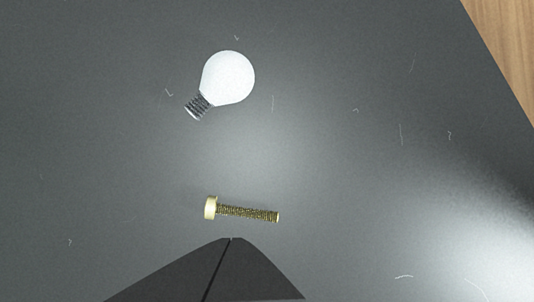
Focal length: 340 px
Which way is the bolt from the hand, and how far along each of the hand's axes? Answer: Head 0.4 centimeters right, 0.0 centimeters up and 7.6 centimeters forward.
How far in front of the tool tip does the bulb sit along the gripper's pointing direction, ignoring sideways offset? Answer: Roughly 5.8 centimeters ahead of the tips.
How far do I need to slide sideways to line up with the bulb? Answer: Should be 0.9 centimeters left.
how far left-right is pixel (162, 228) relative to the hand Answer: 5.2 centimeters left.
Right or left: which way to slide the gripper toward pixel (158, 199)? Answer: Looks like left.
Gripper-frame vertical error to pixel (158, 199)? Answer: You need 0.7 centimeters up.
